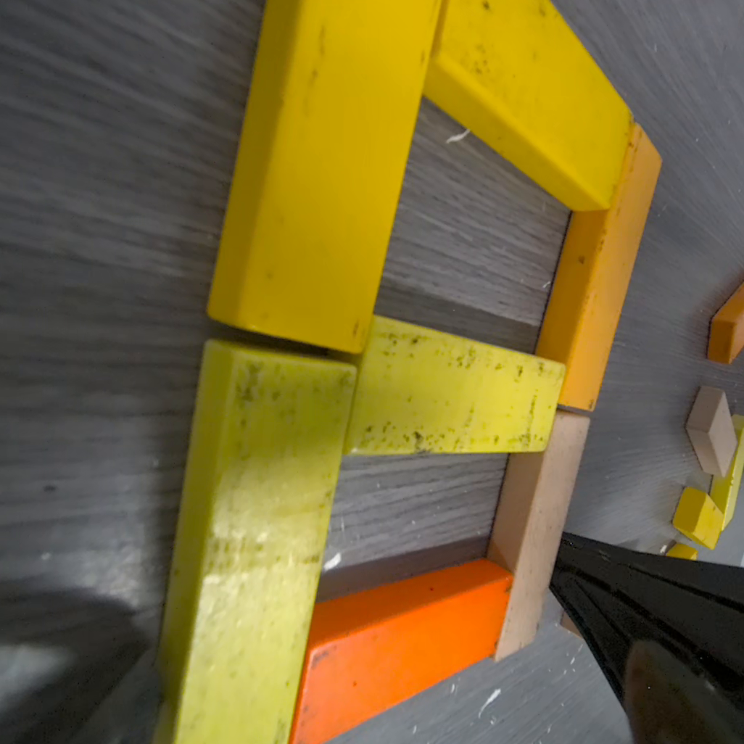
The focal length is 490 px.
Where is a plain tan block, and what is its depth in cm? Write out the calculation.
Position in the image: (538, 484)
Endpoints: (496, 656), (555, 414)
Span in the image = sqrt((555 - 496)^2 + (656 - 414)^2) = 249 px
Actual span ≈ 8.6 cm
Depth = focal length * actual span / span in the image = 490 * 8.6 / 249 = 16.9 cm
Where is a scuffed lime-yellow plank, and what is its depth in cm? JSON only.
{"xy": [273, 408], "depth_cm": 9.1}
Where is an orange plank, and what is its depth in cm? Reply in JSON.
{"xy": [393, 638], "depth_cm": 13.3}
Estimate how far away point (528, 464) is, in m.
0.174
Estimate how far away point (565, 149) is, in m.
0.136
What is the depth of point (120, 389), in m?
0.086
